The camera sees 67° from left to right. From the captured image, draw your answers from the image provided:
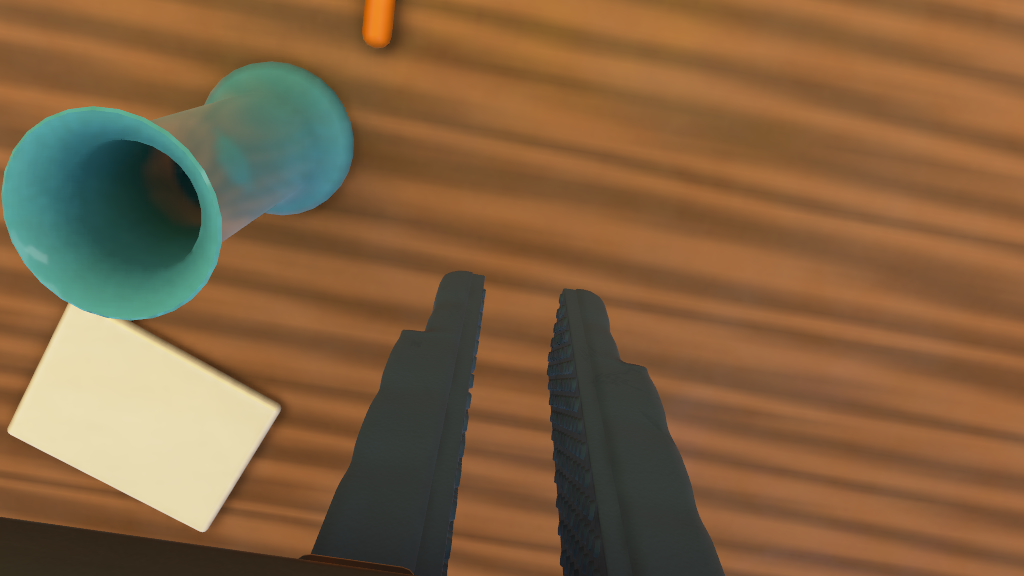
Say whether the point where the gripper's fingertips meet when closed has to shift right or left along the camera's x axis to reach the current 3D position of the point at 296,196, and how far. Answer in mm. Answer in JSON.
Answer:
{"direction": "left", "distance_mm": 85}

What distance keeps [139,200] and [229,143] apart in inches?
1.45

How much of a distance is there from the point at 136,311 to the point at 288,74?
13.3cm

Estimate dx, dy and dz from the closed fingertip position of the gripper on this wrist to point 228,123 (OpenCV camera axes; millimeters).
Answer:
(-85, -58, 19)

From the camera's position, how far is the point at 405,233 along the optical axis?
12.63 inches

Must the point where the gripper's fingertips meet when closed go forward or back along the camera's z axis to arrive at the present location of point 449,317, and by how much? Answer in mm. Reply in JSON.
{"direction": "back", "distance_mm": 39}

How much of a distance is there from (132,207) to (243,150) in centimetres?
3.7

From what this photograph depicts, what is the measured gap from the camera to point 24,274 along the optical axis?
329 millimetres

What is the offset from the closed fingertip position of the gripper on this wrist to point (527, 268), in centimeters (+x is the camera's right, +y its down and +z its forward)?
(0.5, -1.7, 11.7)

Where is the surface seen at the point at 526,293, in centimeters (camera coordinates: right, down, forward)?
(0.6, 0.2, 32.9)

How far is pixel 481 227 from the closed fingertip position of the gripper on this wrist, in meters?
0.118

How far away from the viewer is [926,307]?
1.078 ft

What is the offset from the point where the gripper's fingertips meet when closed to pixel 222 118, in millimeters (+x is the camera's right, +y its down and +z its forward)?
(-87, -59, 19)

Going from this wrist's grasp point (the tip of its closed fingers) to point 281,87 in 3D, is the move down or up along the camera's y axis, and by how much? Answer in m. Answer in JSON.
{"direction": "up", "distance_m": 0.084}

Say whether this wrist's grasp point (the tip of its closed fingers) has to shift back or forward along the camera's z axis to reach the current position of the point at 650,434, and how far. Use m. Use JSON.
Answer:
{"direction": "back", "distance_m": 0.074}

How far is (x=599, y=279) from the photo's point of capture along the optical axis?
1.071 feet

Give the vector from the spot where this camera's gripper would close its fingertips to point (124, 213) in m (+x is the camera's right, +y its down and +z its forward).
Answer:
(-0.112, -0.030, 0.011)

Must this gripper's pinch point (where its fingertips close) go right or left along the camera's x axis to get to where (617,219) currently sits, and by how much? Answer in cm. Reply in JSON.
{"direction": "right", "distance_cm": 4.2}

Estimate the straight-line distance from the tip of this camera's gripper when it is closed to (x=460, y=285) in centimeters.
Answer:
2.5

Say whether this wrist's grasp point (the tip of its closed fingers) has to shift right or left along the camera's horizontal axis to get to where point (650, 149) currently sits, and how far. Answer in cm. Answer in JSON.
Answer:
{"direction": "right", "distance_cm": 5.4}
